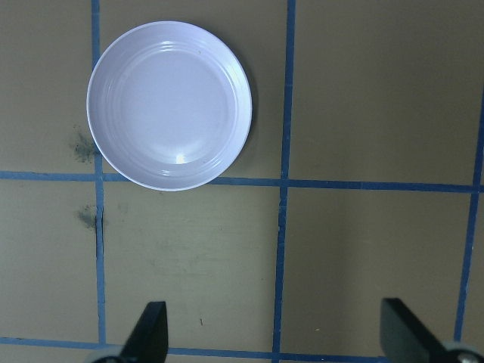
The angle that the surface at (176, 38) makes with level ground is 35 degrees.
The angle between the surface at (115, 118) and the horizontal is 26 degrees.
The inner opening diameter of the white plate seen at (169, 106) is 0.19 metres.
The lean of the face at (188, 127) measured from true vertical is 89 degrees.
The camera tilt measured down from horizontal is 82 degrees.
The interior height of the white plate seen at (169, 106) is 0.02 metres.
